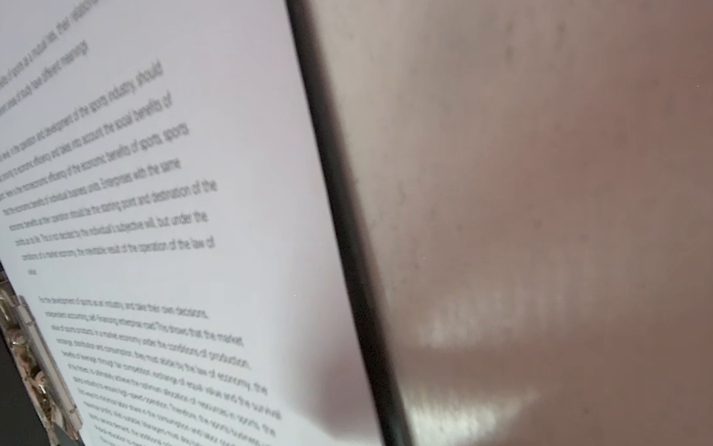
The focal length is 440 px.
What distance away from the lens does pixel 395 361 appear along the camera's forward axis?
0.09 meters

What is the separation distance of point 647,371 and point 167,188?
103mm

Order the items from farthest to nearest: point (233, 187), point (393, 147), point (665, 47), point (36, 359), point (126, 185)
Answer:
point (36, 359) → point (126, 185) → point (233, 187) → point (393, 147) → point (665, 47)

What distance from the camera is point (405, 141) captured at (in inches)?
2.89

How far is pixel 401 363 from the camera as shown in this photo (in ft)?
0.29

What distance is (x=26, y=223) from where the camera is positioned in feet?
0.56

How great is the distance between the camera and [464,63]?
6.5cm

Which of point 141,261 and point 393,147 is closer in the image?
point 393,147

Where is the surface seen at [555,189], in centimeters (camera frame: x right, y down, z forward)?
(2.8, -0.4, 6.3)

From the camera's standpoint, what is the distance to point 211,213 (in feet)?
0.33

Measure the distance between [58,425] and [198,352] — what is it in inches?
6.63

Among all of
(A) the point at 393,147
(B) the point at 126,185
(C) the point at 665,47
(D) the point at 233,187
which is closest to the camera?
(C) the point at 665,47

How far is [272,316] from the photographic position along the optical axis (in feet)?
0.34

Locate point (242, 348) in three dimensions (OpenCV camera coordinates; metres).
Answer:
(-0.031, 0.032, 0.115)

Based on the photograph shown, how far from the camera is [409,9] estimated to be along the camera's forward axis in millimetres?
67

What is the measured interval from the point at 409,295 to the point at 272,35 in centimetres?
5.1

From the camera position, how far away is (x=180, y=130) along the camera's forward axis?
98 mm

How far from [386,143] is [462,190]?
1.5cm

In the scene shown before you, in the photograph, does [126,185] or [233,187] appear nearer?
[233,187]

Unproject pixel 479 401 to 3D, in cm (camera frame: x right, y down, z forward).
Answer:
(2.3, 3.2, 8.1)

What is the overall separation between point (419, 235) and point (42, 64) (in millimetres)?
120

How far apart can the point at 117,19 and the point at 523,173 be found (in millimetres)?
93
